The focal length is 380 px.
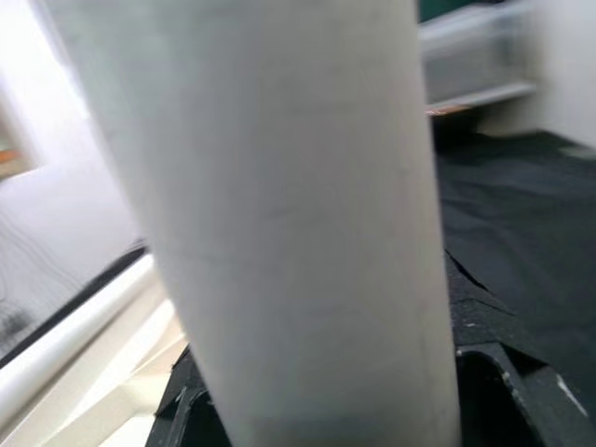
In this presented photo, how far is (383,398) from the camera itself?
0.06 m

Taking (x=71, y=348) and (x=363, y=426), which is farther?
(x=71, y=348)

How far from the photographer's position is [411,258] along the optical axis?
55mm

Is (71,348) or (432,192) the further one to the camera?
(71,348)

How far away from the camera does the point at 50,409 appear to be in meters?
0.29

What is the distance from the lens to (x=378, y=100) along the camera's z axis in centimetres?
4.7

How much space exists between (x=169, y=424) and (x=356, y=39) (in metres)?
0.07

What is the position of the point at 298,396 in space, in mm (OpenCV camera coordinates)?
(0, 28, 59)

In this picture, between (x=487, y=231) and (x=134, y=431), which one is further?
(x=487, y=231)

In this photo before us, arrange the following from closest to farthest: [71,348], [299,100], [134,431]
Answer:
[299,100] < [134,431] < [71,348]

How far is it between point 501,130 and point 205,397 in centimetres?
77.4

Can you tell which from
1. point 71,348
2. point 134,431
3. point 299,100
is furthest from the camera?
point 71,348

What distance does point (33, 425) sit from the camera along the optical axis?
0.918 feet

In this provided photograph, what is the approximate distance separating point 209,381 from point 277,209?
3.4 cm

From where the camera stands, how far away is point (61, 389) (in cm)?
31.2

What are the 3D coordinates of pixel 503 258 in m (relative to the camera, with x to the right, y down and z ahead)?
(0.190, 0.037, 0.349)

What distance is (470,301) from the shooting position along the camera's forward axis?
6.8 cm

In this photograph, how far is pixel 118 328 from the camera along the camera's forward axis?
0.38 metres

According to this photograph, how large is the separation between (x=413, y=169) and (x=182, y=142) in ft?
0.10

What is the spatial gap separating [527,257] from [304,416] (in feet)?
1.15

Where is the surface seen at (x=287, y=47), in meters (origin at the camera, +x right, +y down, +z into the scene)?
(-0.001, -0.020, 0.043)

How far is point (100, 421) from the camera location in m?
0.27
